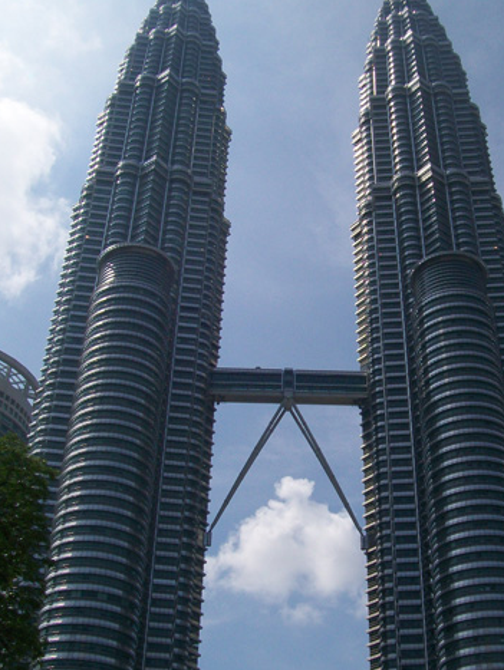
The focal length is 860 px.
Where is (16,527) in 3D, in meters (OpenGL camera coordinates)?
(-10.72, -8.78, -39.54)

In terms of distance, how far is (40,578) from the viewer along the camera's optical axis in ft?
133

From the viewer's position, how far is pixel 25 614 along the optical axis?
3948 centimetres

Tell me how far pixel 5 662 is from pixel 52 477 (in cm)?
908

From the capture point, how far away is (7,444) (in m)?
42.4

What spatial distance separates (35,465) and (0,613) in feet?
22.4

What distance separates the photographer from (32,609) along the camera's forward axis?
40.6 metres

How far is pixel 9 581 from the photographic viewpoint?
3872 centimetres

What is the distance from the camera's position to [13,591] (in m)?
39.7

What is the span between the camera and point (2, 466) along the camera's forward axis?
133ft

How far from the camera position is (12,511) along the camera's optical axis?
39.7 m

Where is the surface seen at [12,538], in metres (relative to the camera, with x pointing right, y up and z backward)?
(-10.89, -9.28, -39.45)

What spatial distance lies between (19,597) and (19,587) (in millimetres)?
564

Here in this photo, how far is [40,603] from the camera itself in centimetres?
4100

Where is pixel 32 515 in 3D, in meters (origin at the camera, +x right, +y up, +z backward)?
(-10.15, -8.38, -40.12)
